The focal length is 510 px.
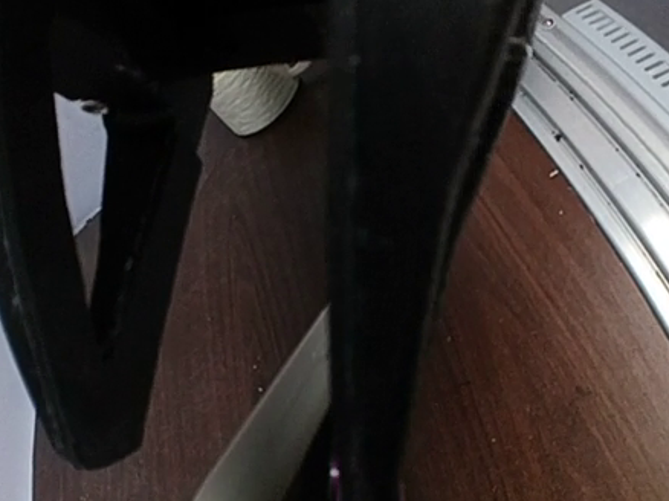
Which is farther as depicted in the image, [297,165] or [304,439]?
[297,165]

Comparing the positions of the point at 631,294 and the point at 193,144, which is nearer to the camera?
the point at 193,144

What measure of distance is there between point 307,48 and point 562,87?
33.2 centimetres

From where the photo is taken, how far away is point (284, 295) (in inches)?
16.66

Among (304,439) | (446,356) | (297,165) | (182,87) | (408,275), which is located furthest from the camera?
(297,165)

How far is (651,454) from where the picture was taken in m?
0.213

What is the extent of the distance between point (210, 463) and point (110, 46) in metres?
0.381

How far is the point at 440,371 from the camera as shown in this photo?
30.9cm

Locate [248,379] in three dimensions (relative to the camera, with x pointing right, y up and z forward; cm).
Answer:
(-7.1, -10.3, 40.3)

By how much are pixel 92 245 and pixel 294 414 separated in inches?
29.72

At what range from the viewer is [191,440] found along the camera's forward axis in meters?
0.410

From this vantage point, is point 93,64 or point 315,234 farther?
point 315,234

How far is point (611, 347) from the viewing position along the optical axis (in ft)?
0.831

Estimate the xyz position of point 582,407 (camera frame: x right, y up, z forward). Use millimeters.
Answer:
(135, -83, 248)

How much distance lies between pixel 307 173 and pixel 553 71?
240 millimetres

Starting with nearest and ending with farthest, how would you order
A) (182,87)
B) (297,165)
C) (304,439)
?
(304,439)
(182,87)
(297,165)

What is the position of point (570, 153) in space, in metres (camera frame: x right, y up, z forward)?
(0.162, 0.070, 0.328)

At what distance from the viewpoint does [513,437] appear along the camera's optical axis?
10.32 inches

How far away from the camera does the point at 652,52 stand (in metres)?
0.323

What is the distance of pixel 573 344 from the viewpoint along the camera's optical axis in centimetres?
26.8

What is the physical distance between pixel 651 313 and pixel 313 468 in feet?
0.823

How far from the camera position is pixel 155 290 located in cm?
8.4

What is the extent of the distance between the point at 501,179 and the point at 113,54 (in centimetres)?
32.0
